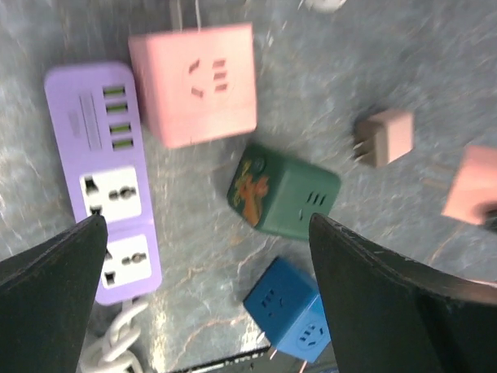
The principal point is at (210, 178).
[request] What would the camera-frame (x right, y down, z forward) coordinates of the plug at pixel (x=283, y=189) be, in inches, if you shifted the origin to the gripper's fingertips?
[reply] (2.0, -0.4, 3.5)
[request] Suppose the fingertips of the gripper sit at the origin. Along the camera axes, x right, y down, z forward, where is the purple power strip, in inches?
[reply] (-2.6, -2.7, 1.8)
